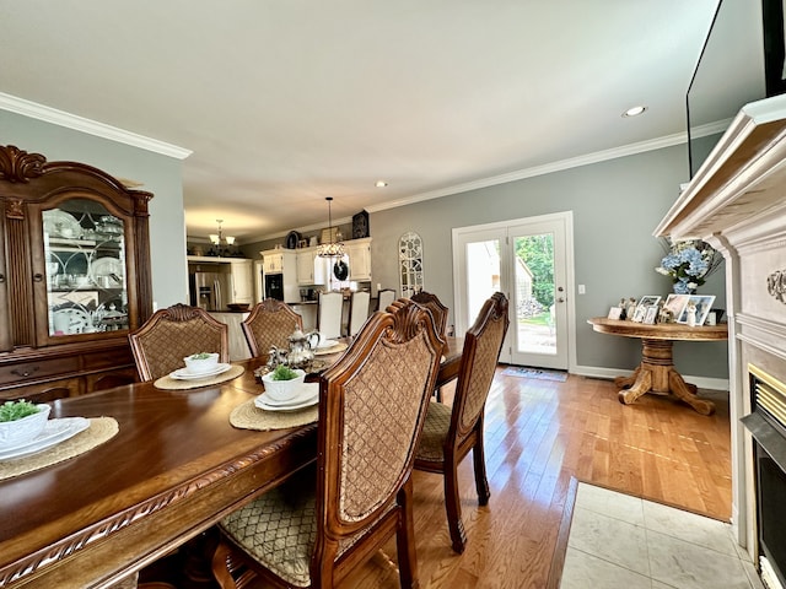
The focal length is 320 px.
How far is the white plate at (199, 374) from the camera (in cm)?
143.5
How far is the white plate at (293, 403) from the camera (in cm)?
103.1
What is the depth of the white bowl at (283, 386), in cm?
102.7
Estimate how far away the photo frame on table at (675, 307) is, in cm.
281.9
